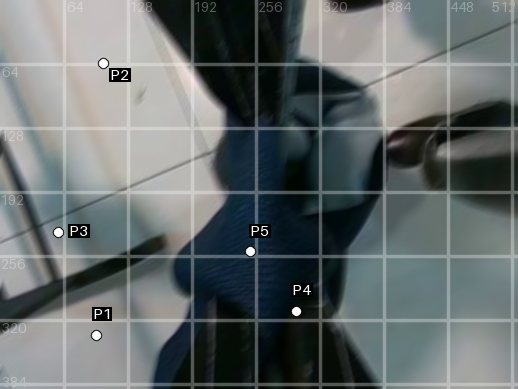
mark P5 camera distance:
9.0 centimetres
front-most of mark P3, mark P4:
mark P4
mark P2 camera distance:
89.0 centimetres
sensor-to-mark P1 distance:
95.3 centimetres
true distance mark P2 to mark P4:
88.1 centimetres
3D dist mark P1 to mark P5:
94.3 centimetres
